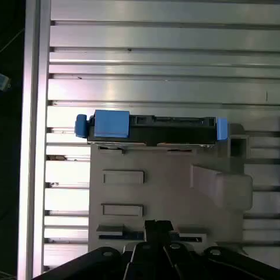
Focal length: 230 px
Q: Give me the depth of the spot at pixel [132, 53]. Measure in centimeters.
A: Somewhere near 34.5 cm.
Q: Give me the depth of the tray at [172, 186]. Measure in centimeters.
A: Somewhere near 32.5 cm.
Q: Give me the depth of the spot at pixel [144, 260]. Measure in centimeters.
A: Somewhere near 9.1 cm.
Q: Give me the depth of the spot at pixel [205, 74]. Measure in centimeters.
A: Somewhere near 34.0 cm.
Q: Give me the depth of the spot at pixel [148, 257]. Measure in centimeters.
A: Somewhere near 9.2 cm.
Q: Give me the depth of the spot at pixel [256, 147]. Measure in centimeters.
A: Somewhere near 33.5 cm.
